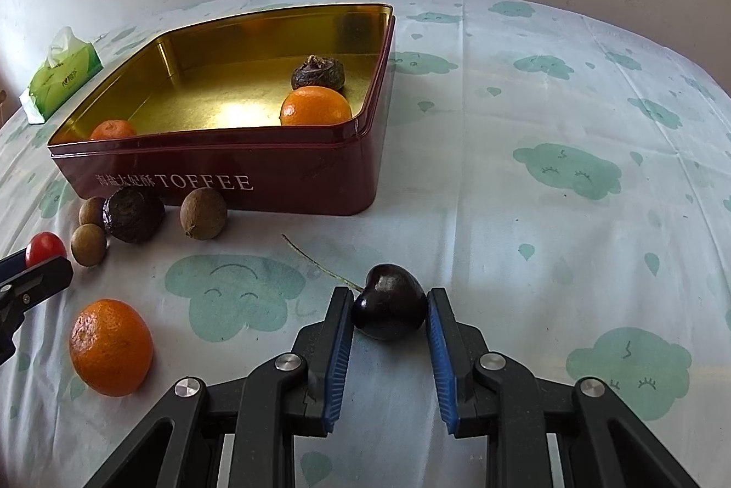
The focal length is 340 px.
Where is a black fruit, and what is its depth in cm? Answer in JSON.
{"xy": [133, 214], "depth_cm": 14.0}
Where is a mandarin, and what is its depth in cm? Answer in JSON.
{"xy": [313, 105], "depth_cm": 17.2}
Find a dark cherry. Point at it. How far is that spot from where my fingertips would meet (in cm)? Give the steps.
Where the fingertips would meet: pixel (392, 305), depth ≈ 12.9 cm
Dark cherry: pixel (392, 303), depth ≈ 10.9 cm
Forward = object depth − fingertip depth = 10.9 − 12.9 = -2.0 cm
Right of the fingertips ≈ 0.0 cm
Down from the fingertips ≈ -0.6 cm
Straight-line distance = √(forward² + right² + down²) = √((-2.0)² + 0.0² + (-0.6)²) = 2.1 cm
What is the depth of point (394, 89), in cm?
23.4
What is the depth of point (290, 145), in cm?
13.0
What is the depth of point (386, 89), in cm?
18.4
